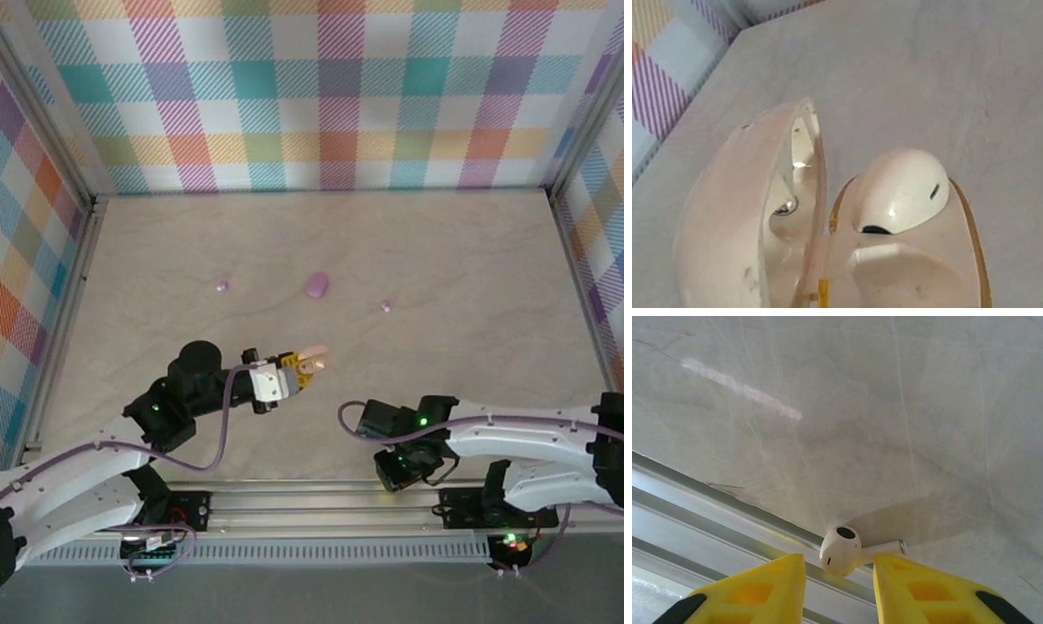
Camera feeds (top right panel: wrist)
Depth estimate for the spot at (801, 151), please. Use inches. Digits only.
3.8
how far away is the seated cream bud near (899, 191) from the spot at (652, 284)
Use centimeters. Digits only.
48.8
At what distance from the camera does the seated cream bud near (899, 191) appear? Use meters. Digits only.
0.085
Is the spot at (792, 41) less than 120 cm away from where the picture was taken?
yes
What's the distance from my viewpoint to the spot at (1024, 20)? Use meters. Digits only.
0.489
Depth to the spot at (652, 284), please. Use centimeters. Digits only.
52.6
